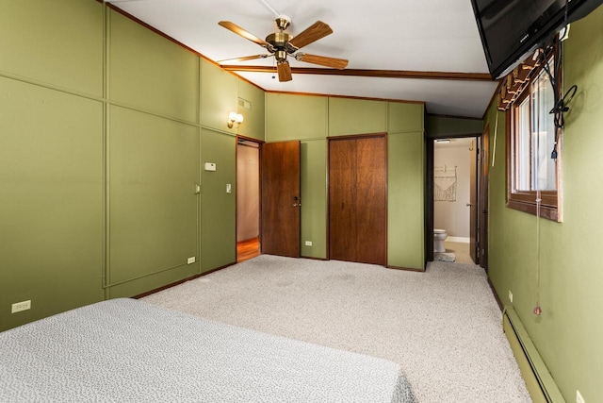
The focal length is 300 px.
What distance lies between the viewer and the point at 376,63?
334 cm

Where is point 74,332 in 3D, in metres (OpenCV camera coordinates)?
(-1.01, 0.58, 1.34)

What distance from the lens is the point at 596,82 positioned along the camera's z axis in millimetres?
1242

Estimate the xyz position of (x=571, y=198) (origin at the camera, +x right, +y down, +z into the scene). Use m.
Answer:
(1.34, -0.01, 1.50)

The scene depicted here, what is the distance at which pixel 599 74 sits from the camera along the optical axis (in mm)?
1221

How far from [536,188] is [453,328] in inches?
52.2

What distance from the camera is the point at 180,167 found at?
151 inches

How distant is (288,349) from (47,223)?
256cm

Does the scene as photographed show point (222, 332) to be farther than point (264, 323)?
No

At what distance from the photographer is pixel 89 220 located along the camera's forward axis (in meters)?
2.88

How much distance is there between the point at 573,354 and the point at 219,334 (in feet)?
5.47

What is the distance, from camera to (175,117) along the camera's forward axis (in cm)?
375

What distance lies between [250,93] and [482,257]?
4565 mm

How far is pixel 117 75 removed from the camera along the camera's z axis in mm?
3086

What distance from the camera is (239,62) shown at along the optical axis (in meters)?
4.15

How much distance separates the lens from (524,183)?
254 centimetres

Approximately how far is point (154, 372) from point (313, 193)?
430 cm

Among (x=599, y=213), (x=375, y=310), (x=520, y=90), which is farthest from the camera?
(x=375, y=310)

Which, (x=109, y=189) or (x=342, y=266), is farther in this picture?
(x=342, y=266)

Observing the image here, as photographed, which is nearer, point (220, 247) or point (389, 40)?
point (389, 40)

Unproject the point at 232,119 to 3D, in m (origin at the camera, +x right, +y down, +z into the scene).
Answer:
(-1.04, -1.24, 4.55)

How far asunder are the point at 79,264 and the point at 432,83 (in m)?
4.21

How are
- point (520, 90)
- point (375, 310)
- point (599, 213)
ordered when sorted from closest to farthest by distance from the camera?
point (599, 213) < point (520, 90) < point (375, 310)
